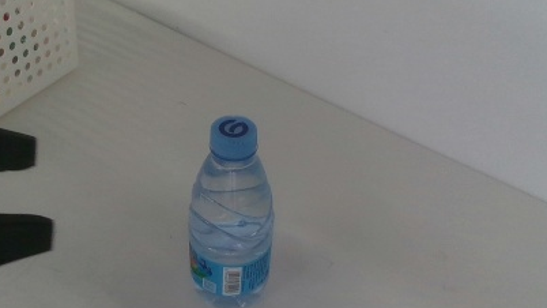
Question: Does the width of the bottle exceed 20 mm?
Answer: yes

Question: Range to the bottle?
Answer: roughly 416 mm

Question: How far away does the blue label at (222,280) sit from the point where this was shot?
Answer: roughly 461 mm

